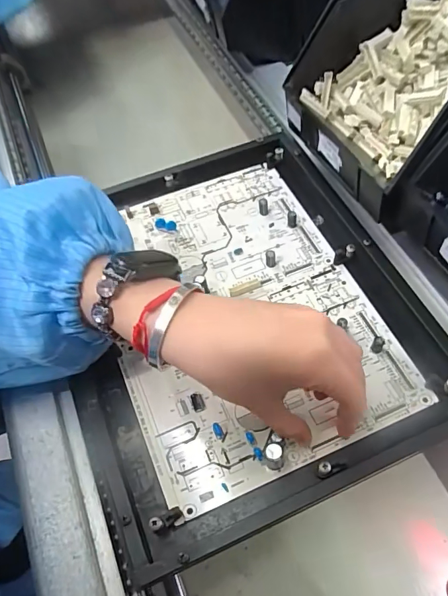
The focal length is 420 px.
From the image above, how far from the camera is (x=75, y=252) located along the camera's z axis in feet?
0.81

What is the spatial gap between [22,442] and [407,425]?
262 mm

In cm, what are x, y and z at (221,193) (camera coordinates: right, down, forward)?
(0.2, -9.0, 42.6)

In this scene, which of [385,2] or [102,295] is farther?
[385,2]

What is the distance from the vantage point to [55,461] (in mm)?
271

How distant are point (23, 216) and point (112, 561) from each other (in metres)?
0.20

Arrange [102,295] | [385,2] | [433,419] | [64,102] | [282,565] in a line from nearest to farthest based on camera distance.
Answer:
[102,295], [433,419], [282,565], [385,2], [64,102]

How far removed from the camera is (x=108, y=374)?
319 millimetres

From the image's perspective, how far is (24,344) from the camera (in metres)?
0.25

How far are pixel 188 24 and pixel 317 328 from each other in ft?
2.09

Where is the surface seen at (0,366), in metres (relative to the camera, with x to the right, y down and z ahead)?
(-0.136, 0.048, 0.271)

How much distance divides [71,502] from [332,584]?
0.21 m

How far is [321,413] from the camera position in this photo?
276 mm

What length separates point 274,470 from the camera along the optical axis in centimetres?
25.4

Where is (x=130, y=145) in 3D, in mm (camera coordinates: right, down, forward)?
(-158, -254, 840)

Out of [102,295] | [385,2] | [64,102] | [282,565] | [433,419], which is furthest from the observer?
[64,102]

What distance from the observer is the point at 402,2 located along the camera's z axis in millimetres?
379

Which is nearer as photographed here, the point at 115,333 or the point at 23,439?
the point at 115,333

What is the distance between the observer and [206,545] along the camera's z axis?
22.5 cm

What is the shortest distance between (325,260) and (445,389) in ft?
0.48

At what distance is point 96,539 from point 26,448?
7.9cm

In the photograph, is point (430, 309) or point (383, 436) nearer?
point (383, 436)

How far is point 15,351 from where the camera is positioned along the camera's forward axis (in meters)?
0.25
